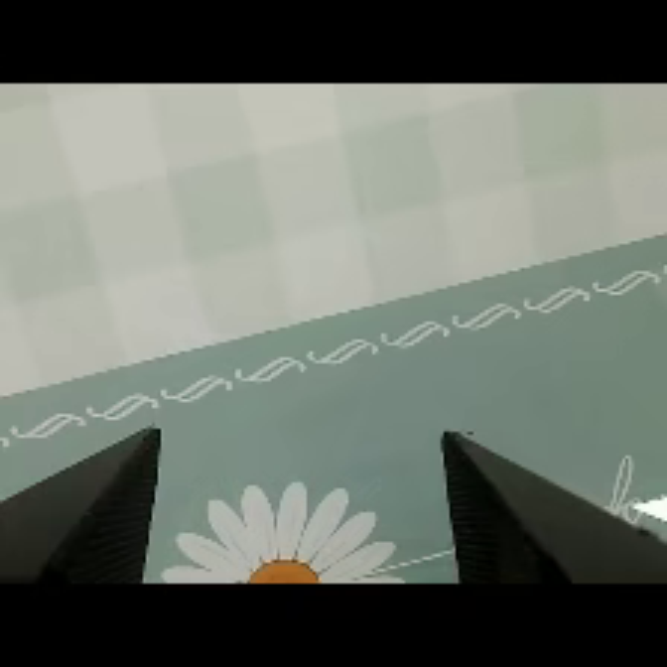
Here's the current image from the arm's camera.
range delta the surface at (543, 430) minus the surface at (129, 108) - 0.050m
the surface at (108, 129) depth - 0.302m
spatial distance the surface at (290, 424) to the surface at (501, 334) - 0.109m
the surface at (501, 334) distance from lens - 0.339m
real distance the surface at (442, 516) to the surface at (108, 129) - 0.238m
